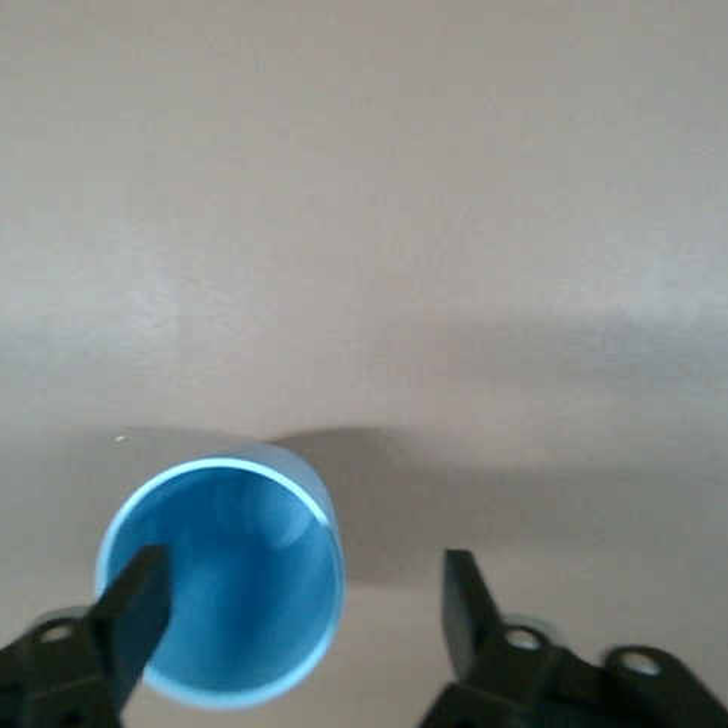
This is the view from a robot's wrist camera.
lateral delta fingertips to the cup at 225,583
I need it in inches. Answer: Close to 1.6 inches left.
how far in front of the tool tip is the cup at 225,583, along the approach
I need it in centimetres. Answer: The cup at 225,583: 9.0 centimetres.
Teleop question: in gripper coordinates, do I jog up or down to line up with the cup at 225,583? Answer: It's down.
